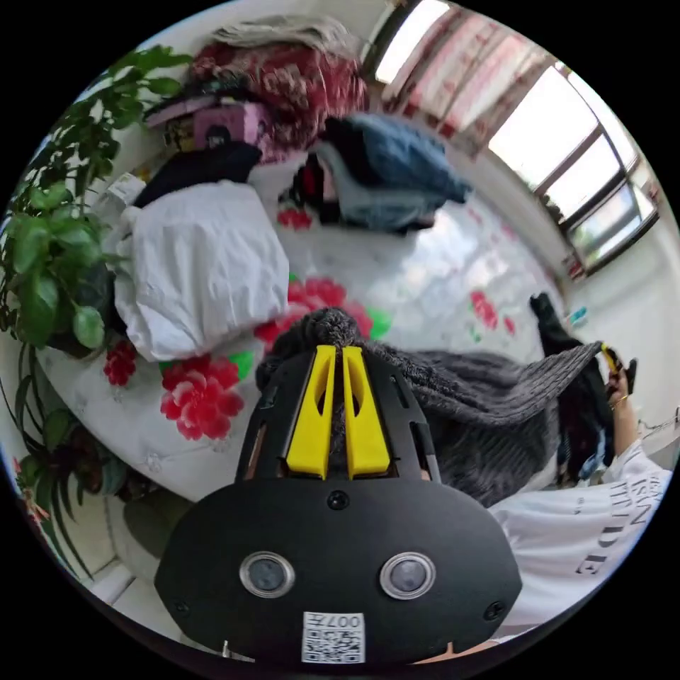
I want to know how far the flowered bed at x=439, y=283 is from the camera. I need it in inches. Answer in JSON.
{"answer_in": 19.3}

What's the length of the vector from the flowered bed at x=439, y=283 to pixel x=256, y=320? I need it in inches. Answer in JSON.
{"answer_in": 18.5}

From the camera, how far is pixel x=513, y=265? I need it in inches. Answer in JSON.
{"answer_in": 33.2}

Distance of pixel x=433, y=320 from camera < 30 inches? Answer in JSON.
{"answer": true}

How much distance separates the camera from pixel x=271, y=304? I need it in inches. Answer in JSON.
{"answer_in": 10.0}

Of pixel x=212, y=481 and pixel x=471, y=316, which sits deeper in the scene? Answer in JSON.
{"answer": "pixel x=471, y=316"}

